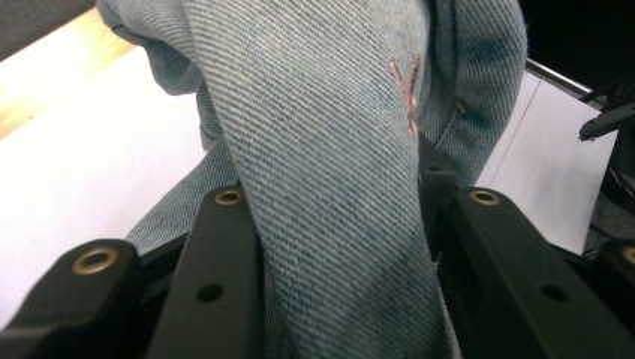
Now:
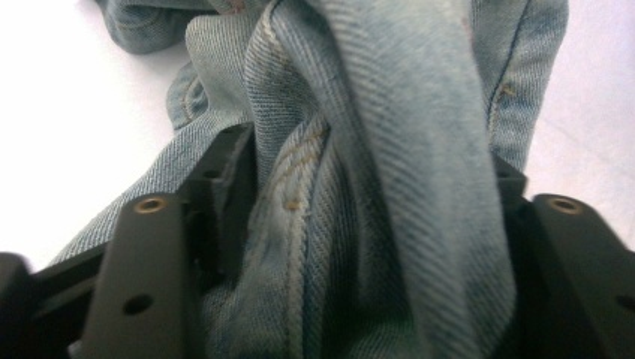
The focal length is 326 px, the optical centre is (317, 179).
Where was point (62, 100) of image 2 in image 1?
[172, 181]
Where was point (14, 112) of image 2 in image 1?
[150, 187]
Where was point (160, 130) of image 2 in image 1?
hidden
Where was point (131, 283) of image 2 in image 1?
on the gripper
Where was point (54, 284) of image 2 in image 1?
on the gripper
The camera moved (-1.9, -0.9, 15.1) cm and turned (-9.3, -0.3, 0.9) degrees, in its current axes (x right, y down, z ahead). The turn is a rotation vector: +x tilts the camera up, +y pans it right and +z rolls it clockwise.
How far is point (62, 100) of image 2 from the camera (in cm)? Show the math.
Match in image 1: (172, 181)
Lens distortion: small
With the camera's turn undone = (172, 181) rotated by (9.3, 0.3, -0.9) degrees = (172, 130)
Parallax in x = 172 - 62 = 110 px
Pixels from centre = 172 - 317 = -145 px
Depth = (focal length * move right - pixels from centre * move ahead) / parallax = (326 * (-1.9) - (-145) * 15.1) / 110 = (-619.4 - (-2189.5)) / 110 = 1570.1 / 110 = 14.3 cm
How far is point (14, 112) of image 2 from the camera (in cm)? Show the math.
Match in image 1: (150, 187)
Lens distortion: small
With the camera's turn undone = (150, 187) rotated by (9.3, 0.3, -0.9) degrees = (150, 136)
Parallax in x = 150 - 14 = 136 px
Pixels from centre = 150 - 317 = -167 px
Depth = (focal length * move right - pixels from centre * move ahead) / parallax = (326 * (-1.9) - (-167) * 15.1) / 136 = (-619.4 - (-2521.7)) / 136 = 1902.3 / 136 = 14.0 cm
